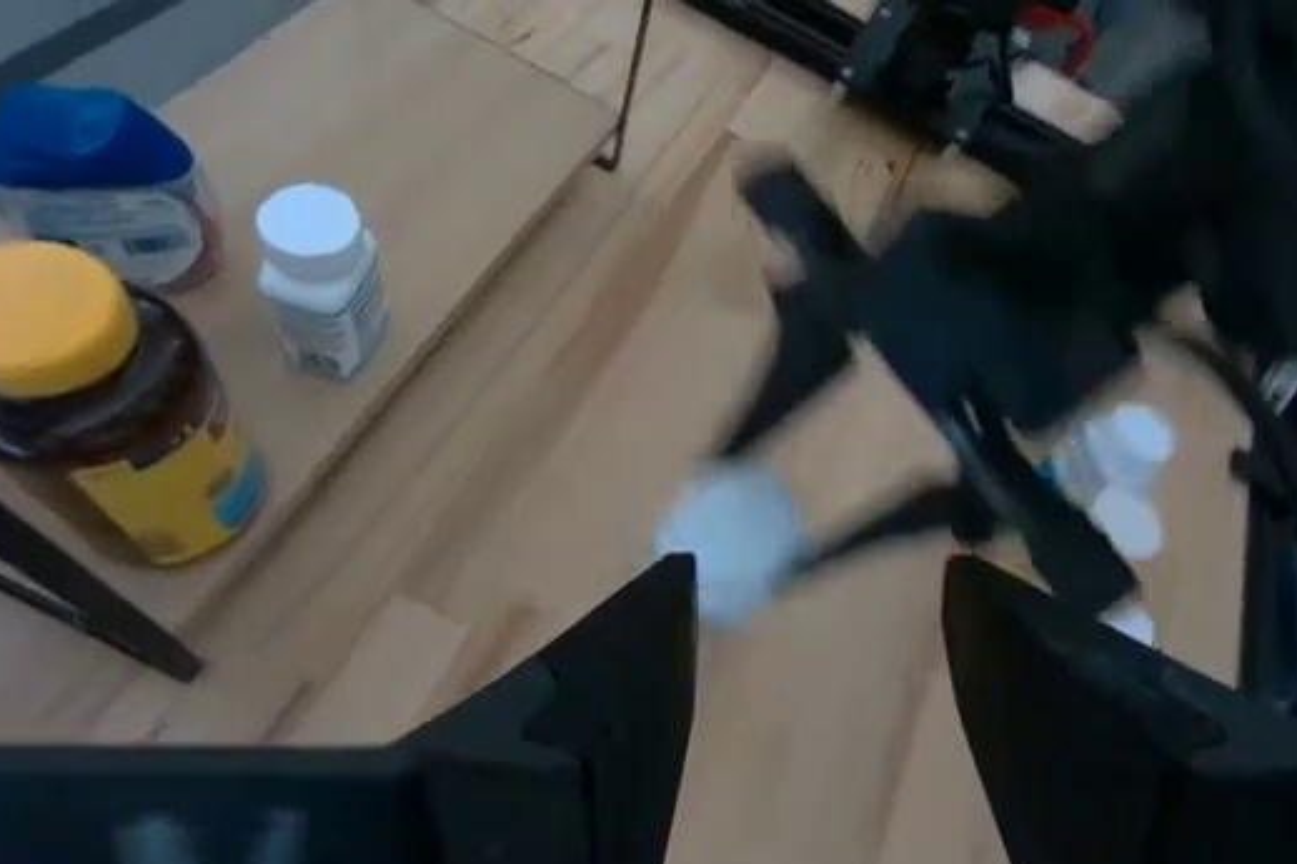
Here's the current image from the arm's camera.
wondering how long the small white bottle at [319, 279] is
[inches]

roughly 3.5 inches

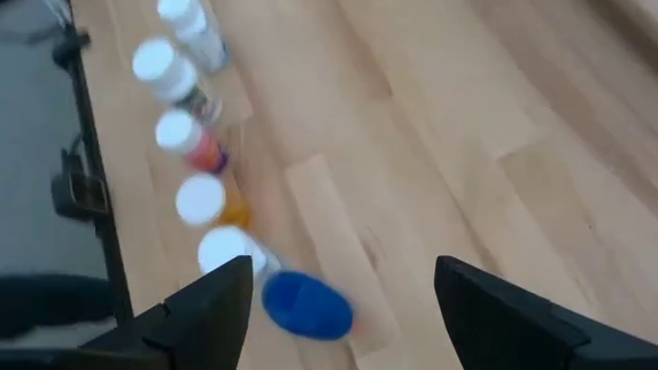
wondering how long the blue bottle at [307, 307] is
[inches]

roughly 2.6 inches

